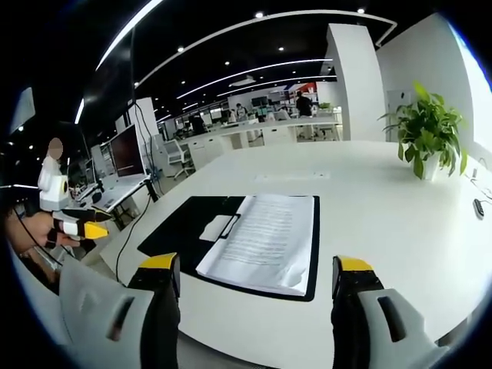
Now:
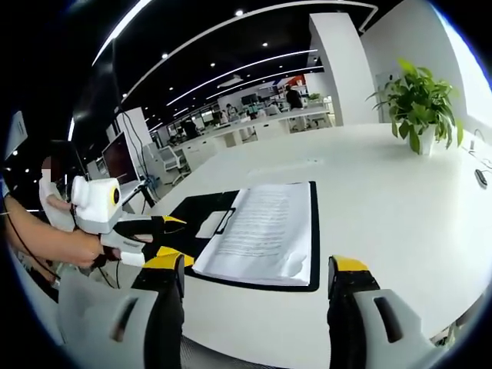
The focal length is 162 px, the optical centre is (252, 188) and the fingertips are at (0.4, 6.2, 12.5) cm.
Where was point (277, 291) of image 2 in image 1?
[277, 299]
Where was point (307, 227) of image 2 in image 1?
[308, 241]
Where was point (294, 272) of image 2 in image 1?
[293, 283]
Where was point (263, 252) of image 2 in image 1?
[265, 261]
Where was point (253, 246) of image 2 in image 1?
[256, 254]
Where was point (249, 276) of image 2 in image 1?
[251, 282]
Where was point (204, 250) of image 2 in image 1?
[208, 253]
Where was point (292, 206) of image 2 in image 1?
[295, 219]
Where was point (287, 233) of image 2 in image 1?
[289, 245]
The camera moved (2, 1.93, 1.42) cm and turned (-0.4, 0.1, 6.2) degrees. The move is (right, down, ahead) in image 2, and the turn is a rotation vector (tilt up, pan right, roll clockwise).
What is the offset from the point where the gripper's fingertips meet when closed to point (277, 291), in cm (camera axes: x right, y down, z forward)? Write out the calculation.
In image 1: (277, 299)
Lens distortion: too large to triangulate
Depth ~ 20.3 cm
Right of the camera ~ 3.7 cm
Down from the camera ~ 15.4 cm
Offset = (right, down, depth) - fingertips = (3.7, 15.4, 20.3) - (0.4, 6.2, 12.5) = (3.3, 9.2, 7.8) cm
Between the fingers? no
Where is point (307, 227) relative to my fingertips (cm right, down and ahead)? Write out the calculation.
In image 1: (308, 241)
Lens distortion: small
With the camera's turn undone = (308, 241) rotated by (0.4, -0.1, -6.2) degrees = (313, 233)
Disparity in x = 313 - 307 = 6 px, too small to triangulate
Depth ~ 28.8 cm
Right of the camera ~ 10.3 cm
Down from the camera ~ 7.4 cm
Offset = (right, down, depth) - fingertips = (10.3, 7.4, 28.8) - (0.4, 6.2, 12.5) = (9.9, 1.2, 16.3) cm
Between the fingers? no
